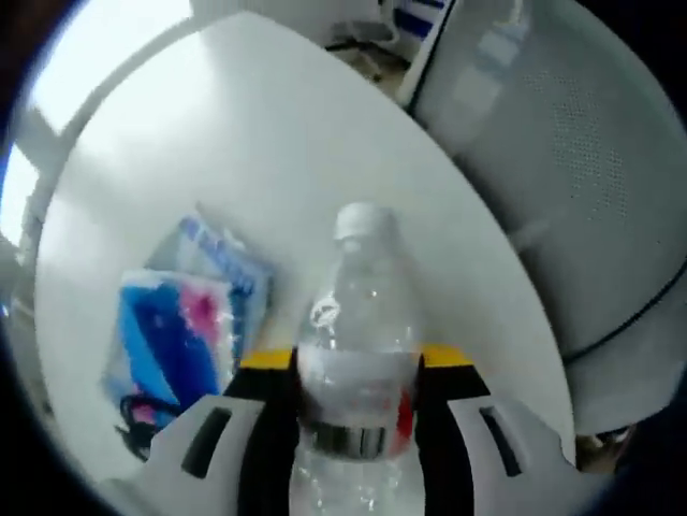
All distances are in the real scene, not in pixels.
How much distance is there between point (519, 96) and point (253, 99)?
10.88 inches

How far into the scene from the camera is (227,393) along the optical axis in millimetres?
61

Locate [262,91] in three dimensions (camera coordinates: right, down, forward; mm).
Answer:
(-112, -198, 217)

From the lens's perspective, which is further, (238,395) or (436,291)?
(436,291)

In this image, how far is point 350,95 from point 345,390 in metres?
0.259

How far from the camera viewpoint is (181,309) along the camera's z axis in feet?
0.344

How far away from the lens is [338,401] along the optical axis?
0.240 ft

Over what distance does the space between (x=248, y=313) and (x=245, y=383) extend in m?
0.057

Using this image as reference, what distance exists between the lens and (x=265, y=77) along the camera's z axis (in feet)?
0.756

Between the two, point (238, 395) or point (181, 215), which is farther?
point (181, 215)

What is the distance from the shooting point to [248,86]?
22.5cm

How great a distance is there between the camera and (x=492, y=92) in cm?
12.7

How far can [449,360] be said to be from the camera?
84mm

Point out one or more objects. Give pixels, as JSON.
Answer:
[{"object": "clear plastic water bottle", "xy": [357, 344]}]

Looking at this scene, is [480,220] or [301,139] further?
[301,139]

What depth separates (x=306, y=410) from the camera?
0.250ft

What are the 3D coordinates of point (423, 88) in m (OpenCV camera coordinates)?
(0.071, -0.162, 0.177)

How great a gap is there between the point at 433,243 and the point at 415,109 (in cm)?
15.0
